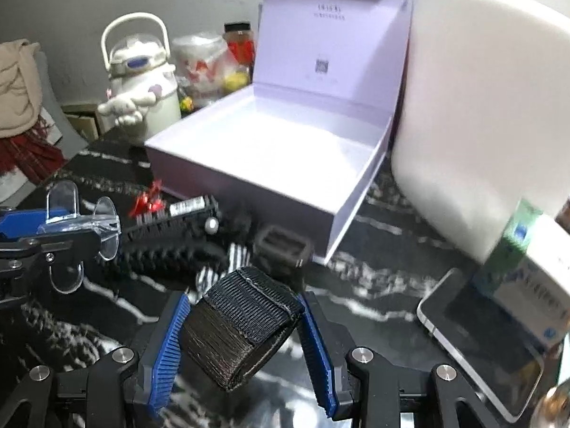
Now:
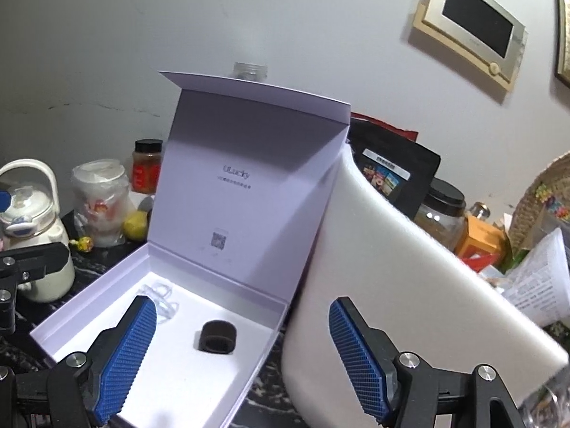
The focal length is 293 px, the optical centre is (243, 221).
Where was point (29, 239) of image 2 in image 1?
[143, 73]
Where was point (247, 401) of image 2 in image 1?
[368, 198]
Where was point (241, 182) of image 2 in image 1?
[335, 15]
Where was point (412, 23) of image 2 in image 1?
out of view
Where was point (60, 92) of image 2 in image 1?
[139, 3]
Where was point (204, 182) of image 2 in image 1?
[302, 20]
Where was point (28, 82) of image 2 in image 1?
[103, 4]
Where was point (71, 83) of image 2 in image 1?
out of view
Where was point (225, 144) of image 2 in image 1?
out of view
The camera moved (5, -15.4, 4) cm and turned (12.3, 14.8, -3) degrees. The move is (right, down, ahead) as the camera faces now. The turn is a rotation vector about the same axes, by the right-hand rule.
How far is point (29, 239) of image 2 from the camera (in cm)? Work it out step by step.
In image 1: (143, 73)
Lens distortion: too large to triangulate
Estimated depth ≈ 28.6 cm
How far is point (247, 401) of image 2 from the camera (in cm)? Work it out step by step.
In image 1: (368, 198)
Lens distortion: too large to triangulate
Estimated depth ≈ 28.8 cm
